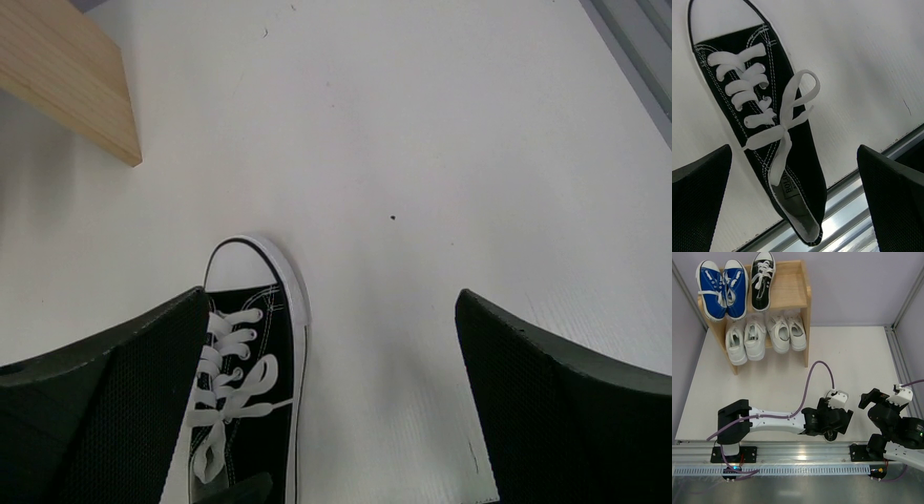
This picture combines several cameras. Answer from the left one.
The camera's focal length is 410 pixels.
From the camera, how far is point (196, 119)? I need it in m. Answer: 0.466 m
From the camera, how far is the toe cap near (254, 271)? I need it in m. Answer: 0.345 m
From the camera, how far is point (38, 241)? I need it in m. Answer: 0.491 m
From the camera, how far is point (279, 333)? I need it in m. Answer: 0.331 m
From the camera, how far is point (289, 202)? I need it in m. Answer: 0.397 m
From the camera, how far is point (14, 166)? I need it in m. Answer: 0.546 m
